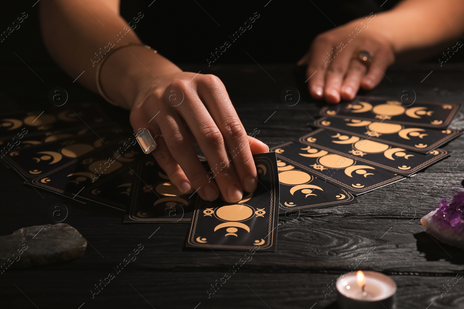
[request] The length of the tarot card at pixel column 373, row 151 is what? No need to be exact.
[reply] close to 5in
[request] How far is the gold ring at pixel column 147, row 140 to the tarot card at pixel column 373, row 151? No need to be exact.
[reply] Roughly 8in in a straight line.
[request] Please check if the gold bracelet's width goes beyond 5in. Answer yes or no.
[reply] No
[request] i need the depth for the gold ring at pixel column 147, row 140
No need to be exact.
[reply] Depth: 17in.
[request] Quick one: the gold bracelet or the tarot card at pixel column 373, row 151, which is farther out from the camera?
[reply] I'd go with the gold bracelet.
